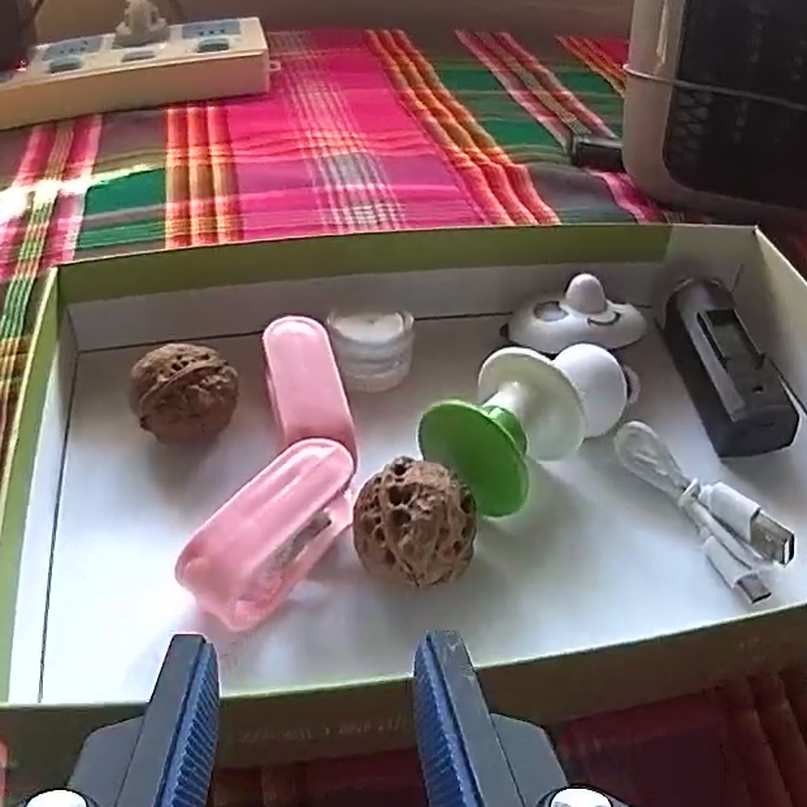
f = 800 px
<question>Find the real distance, not the image one, between the walnut @ (x=416, y=516) and the small heater @ (x=755, y=30). I need it in m. Format: JSON</question>
<answer>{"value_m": 0.250}</answer>
<question>how wide the walnut @ (x=416, y=516) is (m)? Format: JSON</question>
<answer>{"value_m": 0.028}</answer>
<question>Identify the one closer to the camera: the small heater or the walnut @ (x=416, y=516). Format: JSON</question>
<answer>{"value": "walnut"}</answer>
